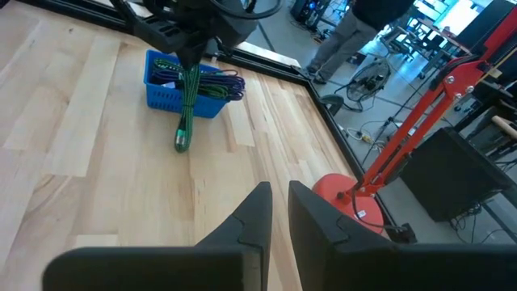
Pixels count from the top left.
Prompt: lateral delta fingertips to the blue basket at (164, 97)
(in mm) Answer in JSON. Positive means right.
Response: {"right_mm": -170}

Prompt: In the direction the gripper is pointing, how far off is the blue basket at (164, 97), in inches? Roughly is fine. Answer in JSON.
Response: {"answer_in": 14}

